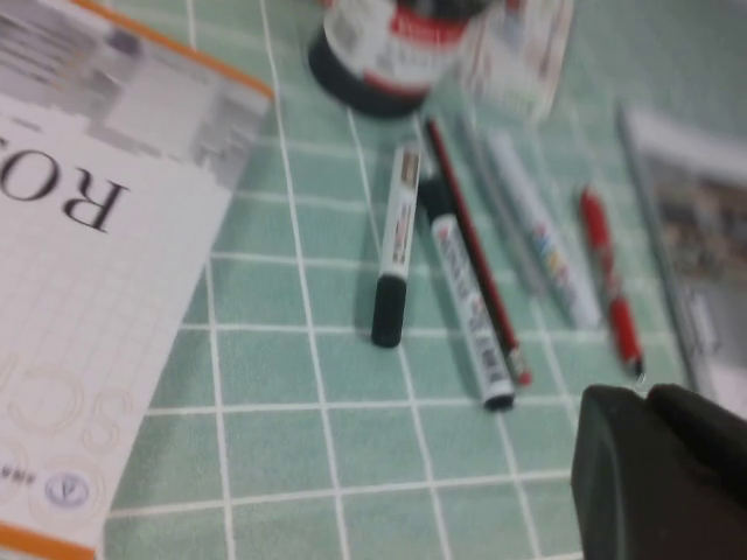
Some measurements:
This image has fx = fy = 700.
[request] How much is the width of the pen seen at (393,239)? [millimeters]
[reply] 16 mm
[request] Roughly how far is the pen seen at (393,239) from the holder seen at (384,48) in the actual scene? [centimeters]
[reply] 11.4 cm
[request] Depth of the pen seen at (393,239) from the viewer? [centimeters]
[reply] 39.1 cm
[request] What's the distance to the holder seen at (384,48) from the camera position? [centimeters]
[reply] 41.1 cm
